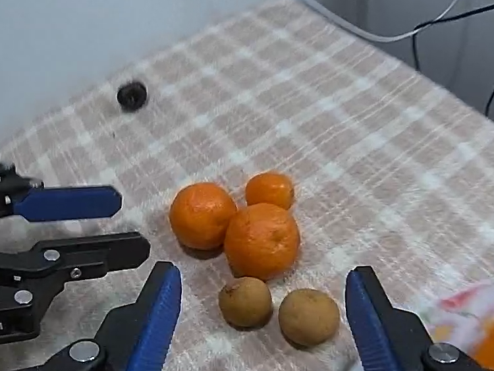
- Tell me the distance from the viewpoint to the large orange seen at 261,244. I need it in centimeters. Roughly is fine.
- Maybe 19cm.
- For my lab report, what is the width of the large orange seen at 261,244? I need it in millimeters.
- Roughly 37mm.
